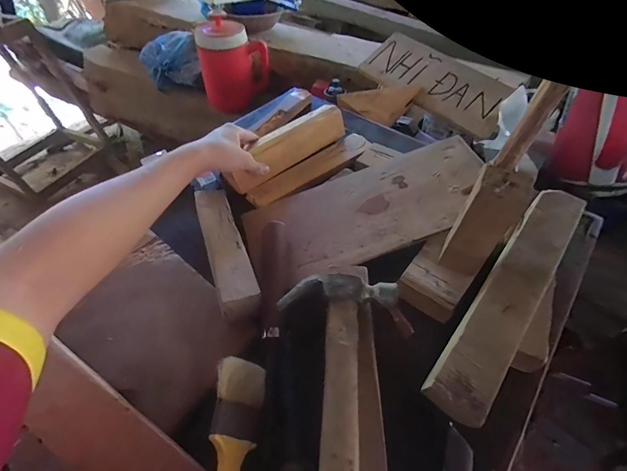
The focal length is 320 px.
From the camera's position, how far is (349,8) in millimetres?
1474

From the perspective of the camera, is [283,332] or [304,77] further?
[304,77]

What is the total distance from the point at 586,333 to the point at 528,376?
805 millimetres

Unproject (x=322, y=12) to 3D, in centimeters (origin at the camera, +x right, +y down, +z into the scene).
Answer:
(4.1, -107.6, 154.3)

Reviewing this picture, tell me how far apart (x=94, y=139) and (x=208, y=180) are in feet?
5.967

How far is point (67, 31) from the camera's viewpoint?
60.51 inches

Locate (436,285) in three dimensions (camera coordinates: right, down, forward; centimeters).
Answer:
(14.2, 5.8, 37.0)

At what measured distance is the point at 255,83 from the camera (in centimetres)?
98.4

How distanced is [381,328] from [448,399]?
0.124 metres

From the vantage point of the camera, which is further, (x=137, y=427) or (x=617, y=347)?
(x=617, y=347)

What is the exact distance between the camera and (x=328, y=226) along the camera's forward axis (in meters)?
0.434

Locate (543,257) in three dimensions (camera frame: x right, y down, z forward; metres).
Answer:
(0.244, 0.024, 0.340)

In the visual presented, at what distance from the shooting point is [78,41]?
1520 millimetres

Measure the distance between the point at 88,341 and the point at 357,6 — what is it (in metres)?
1.670

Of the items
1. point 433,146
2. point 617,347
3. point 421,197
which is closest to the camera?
point 421,197

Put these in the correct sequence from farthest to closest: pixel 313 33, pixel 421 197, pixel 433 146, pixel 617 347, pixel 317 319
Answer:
pixel 313 33, pixel 617 347, pixel 433 146, pixel 421 197, pixel 317 319

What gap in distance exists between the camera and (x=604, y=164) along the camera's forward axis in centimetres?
55.8

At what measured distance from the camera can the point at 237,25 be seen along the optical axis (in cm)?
86.6

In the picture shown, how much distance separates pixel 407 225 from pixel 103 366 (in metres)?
0.380

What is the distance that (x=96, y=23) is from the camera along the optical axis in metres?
1.496

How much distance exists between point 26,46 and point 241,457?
6.187 feet

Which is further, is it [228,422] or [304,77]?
[304,77]

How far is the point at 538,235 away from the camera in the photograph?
14.23 inches
